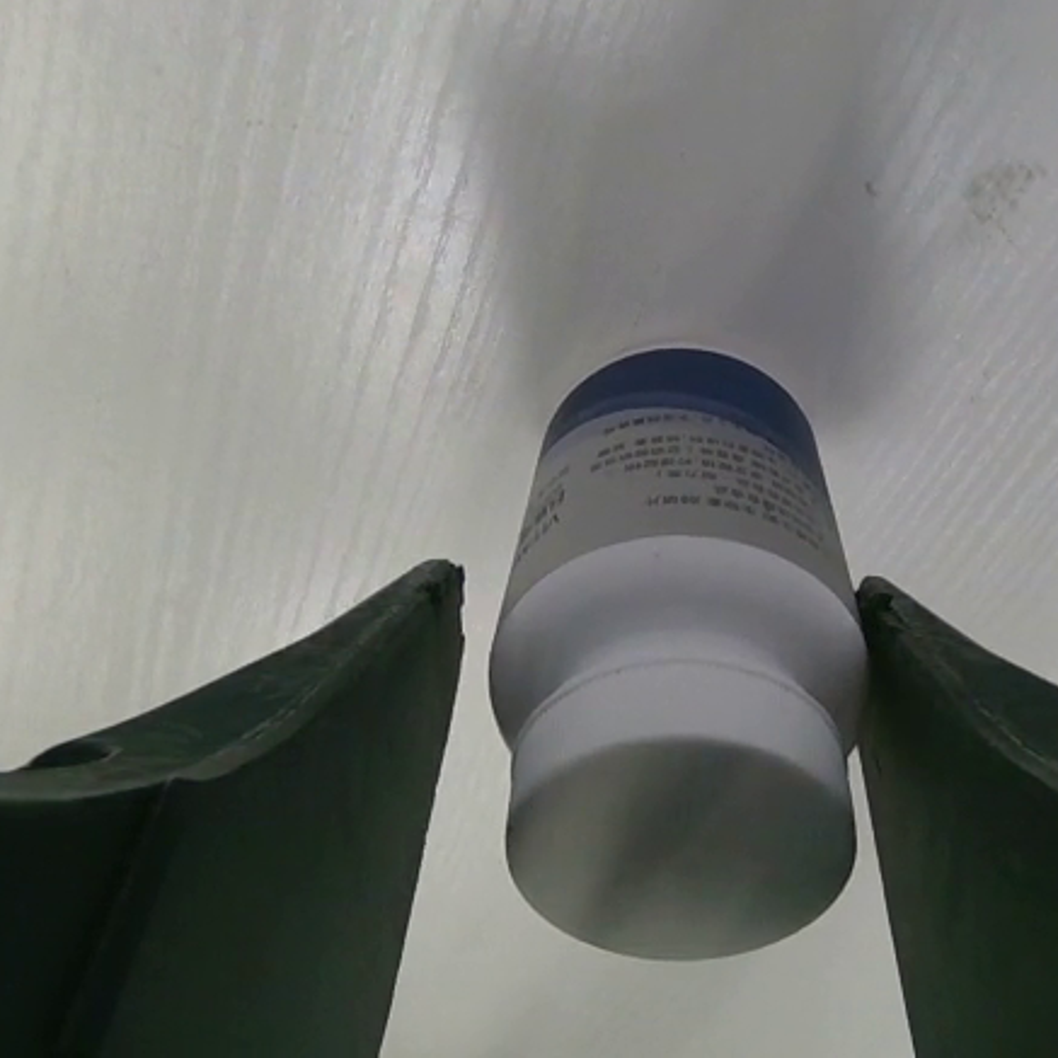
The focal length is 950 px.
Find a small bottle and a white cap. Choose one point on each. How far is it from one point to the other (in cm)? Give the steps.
Small bottle: pixel (681, 657), depth ≈ 10.5 cm
White cap: pixel (681, 829), depth ≈ 10.2 cm
Gap across the image ≈ 1.8 cm
Depth gap = 10.5 − 10.2 = 0.3 cm
Distance = √(gap across the image² + depth gap²) = √(1.8² + 0.3²) = 1.8 cm
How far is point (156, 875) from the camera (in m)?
0.063
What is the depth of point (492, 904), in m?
0.248
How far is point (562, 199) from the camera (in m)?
0.153
